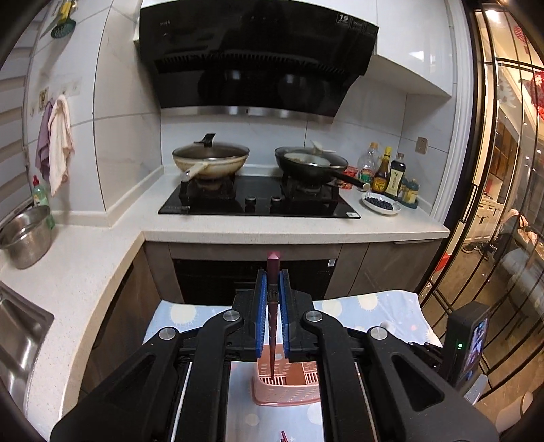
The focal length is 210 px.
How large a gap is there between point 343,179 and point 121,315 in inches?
31.08

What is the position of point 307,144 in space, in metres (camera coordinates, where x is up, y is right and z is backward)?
(0.420, 0.194, -1.085)

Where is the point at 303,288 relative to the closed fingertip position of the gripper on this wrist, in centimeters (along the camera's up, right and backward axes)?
(-23.0, 12.1, -66.3)

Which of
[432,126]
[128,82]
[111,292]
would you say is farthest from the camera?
[432,126]

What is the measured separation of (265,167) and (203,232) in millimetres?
626

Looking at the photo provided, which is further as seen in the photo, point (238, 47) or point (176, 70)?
point (176, 70)

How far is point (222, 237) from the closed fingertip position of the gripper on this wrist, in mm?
503

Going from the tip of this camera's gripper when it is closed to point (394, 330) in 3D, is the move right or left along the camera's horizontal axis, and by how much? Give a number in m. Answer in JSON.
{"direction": "right", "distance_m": 0.298}

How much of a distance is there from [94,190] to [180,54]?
56.3cm

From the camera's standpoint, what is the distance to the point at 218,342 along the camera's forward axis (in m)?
0.061

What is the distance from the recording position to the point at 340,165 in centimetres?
77.7

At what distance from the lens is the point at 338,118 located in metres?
1.030

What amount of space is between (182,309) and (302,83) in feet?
3.144

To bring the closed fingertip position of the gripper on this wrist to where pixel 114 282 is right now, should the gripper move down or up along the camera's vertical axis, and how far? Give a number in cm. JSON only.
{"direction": "down", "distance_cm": 11.5}

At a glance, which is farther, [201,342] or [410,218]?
[410,218]

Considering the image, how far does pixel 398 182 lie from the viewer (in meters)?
0.927

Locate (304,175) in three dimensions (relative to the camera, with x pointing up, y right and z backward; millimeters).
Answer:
(179, 125, -801)

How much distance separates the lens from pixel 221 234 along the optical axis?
607 millimetres

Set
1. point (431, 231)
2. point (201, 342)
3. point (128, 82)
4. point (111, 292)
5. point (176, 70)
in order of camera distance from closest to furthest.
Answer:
point (201, 342)
point (111, 292)
point (128, 82)
point (176, 70)
point (431, 231)

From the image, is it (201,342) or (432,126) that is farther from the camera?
(432,126)

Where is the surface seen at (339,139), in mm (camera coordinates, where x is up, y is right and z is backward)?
(464, 384, -1089)

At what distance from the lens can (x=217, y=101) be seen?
84.4cm

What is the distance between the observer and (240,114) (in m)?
0.920

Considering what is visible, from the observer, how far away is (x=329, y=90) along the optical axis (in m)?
0.808

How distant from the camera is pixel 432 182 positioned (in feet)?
2.845

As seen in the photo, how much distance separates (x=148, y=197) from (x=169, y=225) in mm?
283

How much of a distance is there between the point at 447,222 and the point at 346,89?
831mm
